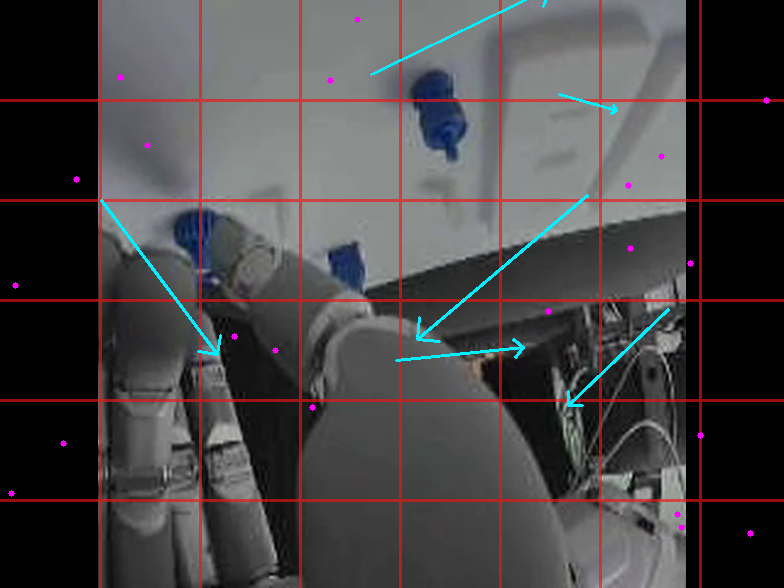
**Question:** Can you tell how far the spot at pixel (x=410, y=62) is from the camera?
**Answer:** 9.2 cm.

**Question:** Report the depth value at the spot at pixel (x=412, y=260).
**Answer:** 23.8 cm.

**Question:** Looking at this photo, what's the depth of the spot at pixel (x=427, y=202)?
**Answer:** 16.7 cm.

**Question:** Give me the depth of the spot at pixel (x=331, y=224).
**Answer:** 16.5 cm.

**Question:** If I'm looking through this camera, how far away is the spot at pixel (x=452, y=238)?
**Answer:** 21.6 cm.

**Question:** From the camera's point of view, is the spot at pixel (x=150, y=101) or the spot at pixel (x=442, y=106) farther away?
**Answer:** The spot at pixel (x=442, y=106).

